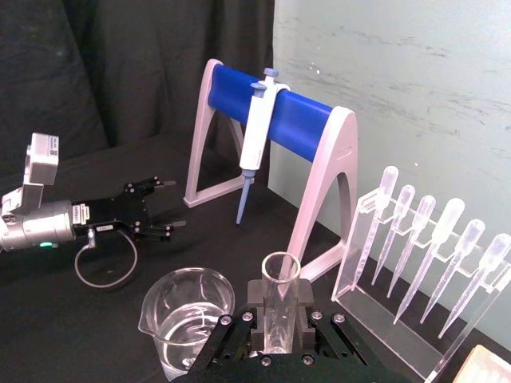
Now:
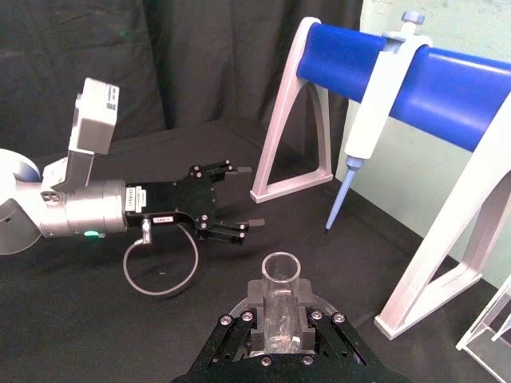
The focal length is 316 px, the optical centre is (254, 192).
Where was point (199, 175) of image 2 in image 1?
[132, 190]
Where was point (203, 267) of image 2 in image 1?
[143, 263]
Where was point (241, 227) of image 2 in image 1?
[167, 228]
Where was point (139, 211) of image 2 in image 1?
[84, 223]
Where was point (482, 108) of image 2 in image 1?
[315, 135]
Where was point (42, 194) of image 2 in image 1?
[3, 217]
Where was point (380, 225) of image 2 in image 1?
[288, 217]
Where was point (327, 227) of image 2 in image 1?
[237, 223]
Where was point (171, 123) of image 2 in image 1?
[113, 140]
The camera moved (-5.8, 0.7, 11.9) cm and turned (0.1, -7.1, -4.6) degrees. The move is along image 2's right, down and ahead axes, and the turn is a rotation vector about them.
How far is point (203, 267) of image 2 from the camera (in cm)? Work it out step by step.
In image 1: (143, 263)
Lens distortion: small
Without the rotation = (143, 263) rotated by (-0.1, 7.1, 4.6) degrees = (180, 254)
Disparity in x = 180 - 203 = -23 px
Pixels from centre = 180 - 254 = -74 px
Depth = (focal length × move right - pixels from centre × move ahead) / disparity = (316 × (-5.8) - (-74) × 11.9) / (-23) = (-1832.8 - (-880.6)) / (-23) = -952.2 / (-23) = 41.4 cm
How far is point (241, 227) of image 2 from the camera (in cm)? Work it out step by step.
In image 1: (167, 228)
Lens distortion: small
Without the rotation = (167, 228) rotated by (-0.1, 7.1, 4.6) degrees = (205, 222)
Disparity in x = 205 - 241 = -36 px
Pixels from centre = 205 - 254 = -49 px
Depth = (focal length × move right - pixels from centre × move ahead) / disparity = (316 × (-5.8) - (-49) × 11.9) / (-36) = (-1832.8 - (-583.1)) / (-36) = -1249.7 / (-36) = 34.7 cm
